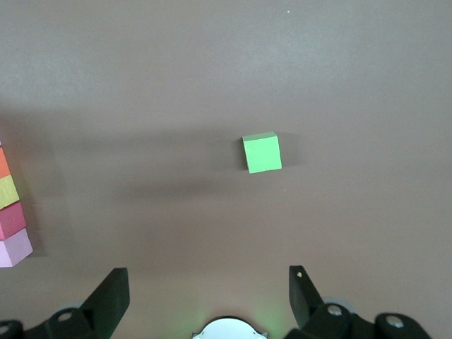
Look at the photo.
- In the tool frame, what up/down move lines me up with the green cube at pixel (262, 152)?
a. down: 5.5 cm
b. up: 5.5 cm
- b
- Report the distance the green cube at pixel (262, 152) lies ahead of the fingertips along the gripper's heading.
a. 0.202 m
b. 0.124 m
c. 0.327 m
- c
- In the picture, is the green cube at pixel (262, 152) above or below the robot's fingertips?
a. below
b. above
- b
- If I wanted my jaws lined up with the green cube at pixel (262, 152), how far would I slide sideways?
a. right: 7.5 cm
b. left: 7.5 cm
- a
